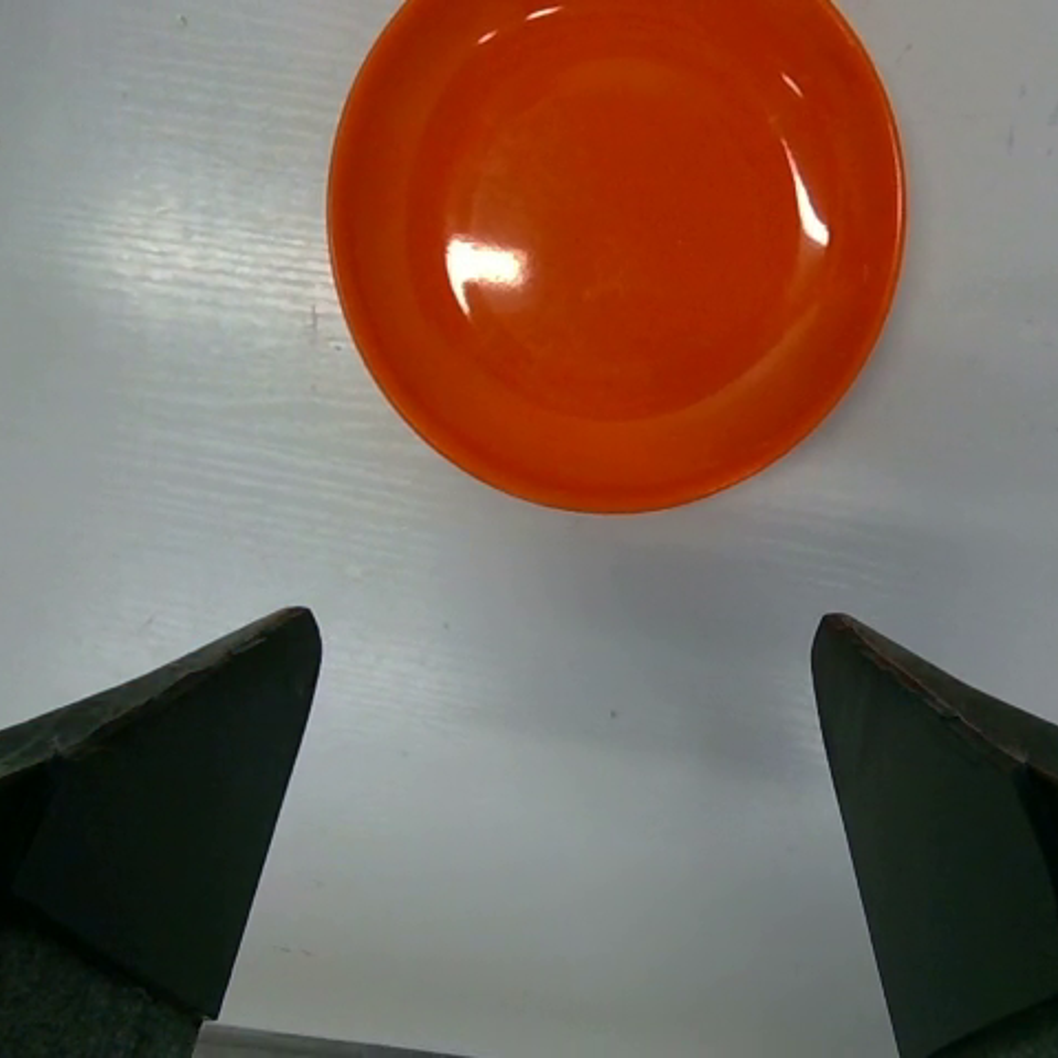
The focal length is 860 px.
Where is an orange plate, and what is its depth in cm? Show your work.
Position in the image: (616, 243)
Endpoints: (329, 256), (900, 256)
Size in the image = 900 - 329 = 571 px
True size ≈ 15.4 cm
Depth = focal length * true size / size in the image = 860 * 15.4 / 571 = 23.2 cm
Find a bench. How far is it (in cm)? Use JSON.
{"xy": [135, 441], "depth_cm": 25.6}
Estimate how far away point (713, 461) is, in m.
0.247
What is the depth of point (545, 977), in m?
0.295
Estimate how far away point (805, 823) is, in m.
0.283
